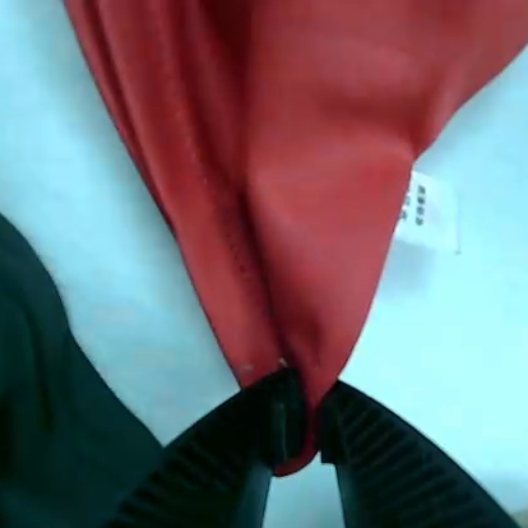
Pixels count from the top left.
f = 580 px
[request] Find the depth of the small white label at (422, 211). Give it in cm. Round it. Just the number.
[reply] 13
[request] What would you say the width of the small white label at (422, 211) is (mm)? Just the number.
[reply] 13
